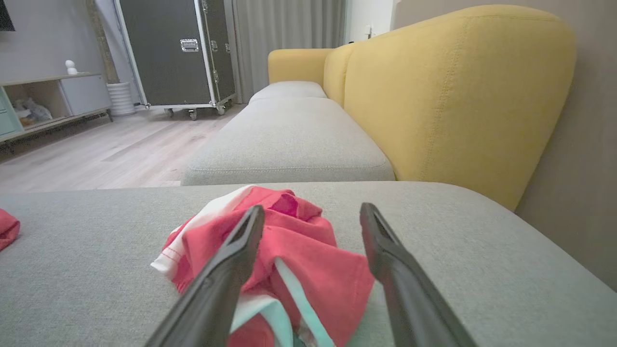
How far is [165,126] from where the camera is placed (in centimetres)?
223.9

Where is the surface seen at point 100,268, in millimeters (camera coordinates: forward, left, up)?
(237, 213, -77)

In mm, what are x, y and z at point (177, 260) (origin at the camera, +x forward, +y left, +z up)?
(203, 112, -57)

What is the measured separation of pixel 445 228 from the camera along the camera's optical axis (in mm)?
322

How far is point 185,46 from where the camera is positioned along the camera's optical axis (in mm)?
2105

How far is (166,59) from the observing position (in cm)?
214.5

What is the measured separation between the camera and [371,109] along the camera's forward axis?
2.913 ft

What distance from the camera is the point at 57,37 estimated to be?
2.099 meters

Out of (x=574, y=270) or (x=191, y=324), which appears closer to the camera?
(x=191, y=324)

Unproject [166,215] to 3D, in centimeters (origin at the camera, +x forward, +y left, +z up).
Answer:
(32.6, 19.6, -3.1)

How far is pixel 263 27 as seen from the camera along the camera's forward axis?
2941mm

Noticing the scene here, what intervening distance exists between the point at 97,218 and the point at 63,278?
118 millimetres

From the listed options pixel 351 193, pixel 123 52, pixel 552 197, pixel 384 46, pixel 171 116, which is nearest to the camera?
pixel 351 193

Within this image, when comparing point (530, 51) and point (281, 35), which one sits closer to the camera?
point (530, 51)

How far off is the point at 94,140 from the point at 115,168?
83.3 cm

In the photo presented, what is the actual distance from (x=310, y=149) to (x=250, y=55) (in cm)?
306.7

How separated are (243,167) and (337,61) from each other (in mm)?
1376

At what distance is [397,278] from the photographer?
0.241 ft

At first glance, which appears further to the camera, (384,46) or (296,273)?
(384,46)

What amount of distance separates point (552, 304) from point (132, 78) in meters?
4.186

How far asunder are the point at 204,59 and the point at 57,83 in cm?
120.6

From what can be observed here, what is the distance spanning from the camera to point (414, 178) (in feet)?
1.921

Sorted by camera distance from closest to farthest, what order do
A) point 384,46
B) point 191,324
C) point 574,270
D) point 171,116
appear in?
point 191,324, point 574,270, point 384,46, point 171,116
